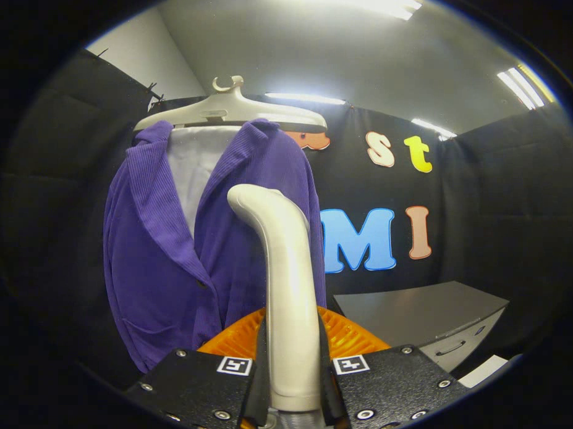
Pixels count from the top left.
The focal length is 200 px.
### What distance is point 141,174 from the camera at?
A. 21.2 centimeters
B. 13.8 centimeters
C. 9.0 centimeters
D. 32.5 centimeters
A. 21.2 centimeters

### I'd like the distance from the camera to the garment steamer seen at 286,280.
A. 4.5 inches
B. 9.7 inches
A. 4.5 inches

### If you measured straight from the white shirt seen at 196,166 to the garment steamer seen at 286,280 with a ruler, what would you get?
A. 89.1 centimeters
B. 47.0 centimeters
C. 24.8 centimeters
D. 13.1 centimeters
C. 24.8 centimeters

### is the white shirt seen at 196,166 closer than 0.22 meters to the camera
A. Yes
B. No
B. No

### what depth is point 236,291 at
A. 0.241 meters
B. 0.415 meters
A. 0.241 meters

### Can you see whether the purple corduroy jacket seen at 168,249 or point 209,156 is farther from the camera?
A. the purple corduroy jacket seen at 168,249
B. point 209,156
B. point 209,156

